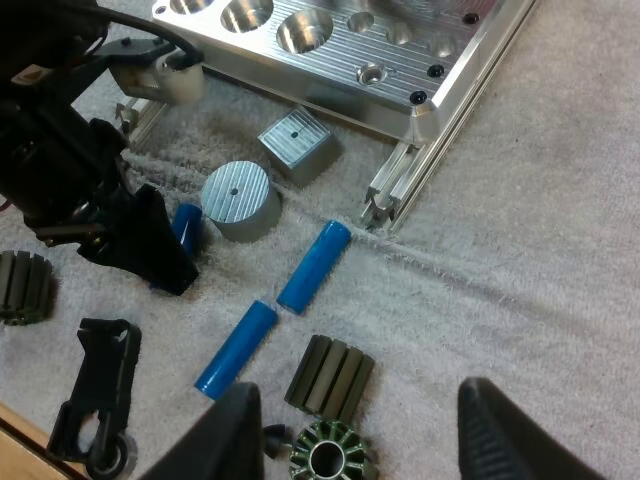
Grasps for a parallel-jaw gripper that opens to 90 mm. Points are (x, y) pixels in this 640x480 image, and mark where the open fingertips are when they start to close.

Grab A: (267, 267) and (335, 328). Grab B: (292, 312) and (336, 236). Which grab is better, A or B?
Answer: A

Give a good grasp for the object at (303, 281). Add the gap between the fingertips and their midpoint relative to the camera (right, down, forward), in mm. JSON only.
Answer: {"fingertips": [[293, 257], [342, 282]], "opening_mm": 39, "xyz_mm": [-7, 13, 397]}

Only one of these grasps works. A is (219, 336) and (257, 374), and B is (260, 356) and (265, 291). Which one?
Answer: A

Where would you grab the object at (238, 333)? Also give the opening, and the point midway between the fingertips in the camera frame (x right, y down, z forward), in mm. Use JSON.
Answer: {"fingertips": [[216, 336], [263, 367]], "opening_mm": 40, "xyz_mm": [-55, 64, 383]}

